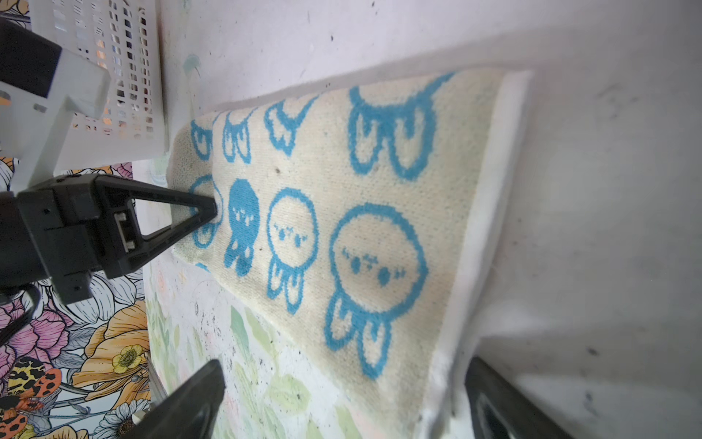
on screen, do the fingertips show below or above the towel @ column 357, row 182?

In the picture, the fingertips are below the towel @ column 357, row 182.

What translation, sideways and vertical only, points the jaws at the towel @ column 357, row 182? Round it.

You'd go 1 cm right and 6 cm up.

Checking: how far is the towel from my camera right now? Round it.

Looks like 11 cm.

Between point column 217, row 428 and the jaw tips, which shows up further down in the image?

In the image, point column 217, row 428 appears further down.

